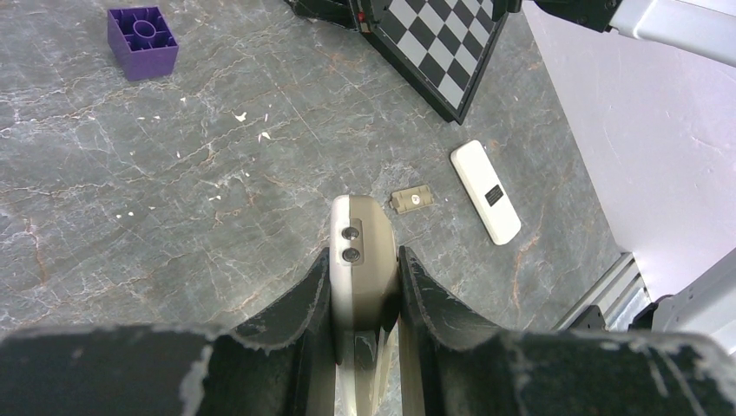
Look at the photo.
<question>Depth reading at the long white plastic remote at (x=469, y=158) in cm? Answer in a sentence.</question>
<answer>From the lens, the long white plastic remote at (x=469, y=158) is about 46.5 cm away.</answer>
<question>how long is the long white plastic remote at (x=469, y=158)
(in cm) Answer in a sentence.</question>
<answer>A ruler laid along the long white plastic remote at (x=469, y=158) would read about 13.5 cm.</answer>
